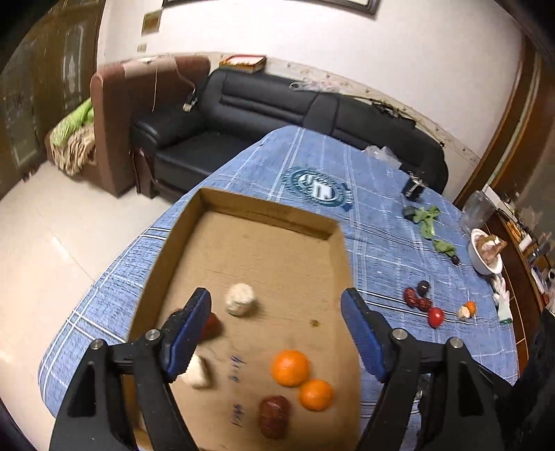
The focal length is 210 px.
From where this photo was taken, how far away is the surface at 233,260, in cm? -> 25.4 centimeters.
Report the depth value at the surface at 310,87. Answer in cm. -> Maybe 113.0 centimeters.
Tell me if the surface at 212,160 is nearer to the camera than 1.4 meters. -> Yes
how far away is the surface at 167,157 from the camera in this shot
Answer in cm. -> It's roughly 104.5 centimeters from the lens.
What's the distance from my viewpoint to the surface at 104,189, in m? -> 1.250 meters.
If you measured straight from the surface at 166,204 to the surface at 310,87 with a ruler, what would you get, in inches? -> approx 49.4 inches
